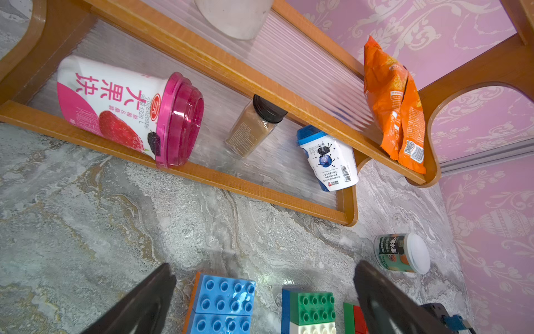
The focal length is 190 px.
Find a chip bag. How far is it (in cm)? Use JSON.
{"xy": [395, 109], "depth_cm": 20.6}
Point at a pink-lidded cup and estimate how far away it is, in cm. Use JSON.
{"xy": [130, 113], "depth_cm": 17.3}
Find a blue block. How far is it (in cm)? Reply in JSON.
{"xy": [223, 303], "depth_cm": 19.8}
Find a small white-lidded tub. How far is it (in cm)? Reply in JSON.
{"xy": [401, 254], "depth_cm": 35.5}
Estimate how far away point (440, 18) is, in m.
0.361
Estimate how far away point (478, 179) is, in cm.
65.4
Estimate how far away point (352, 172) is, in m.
0.310
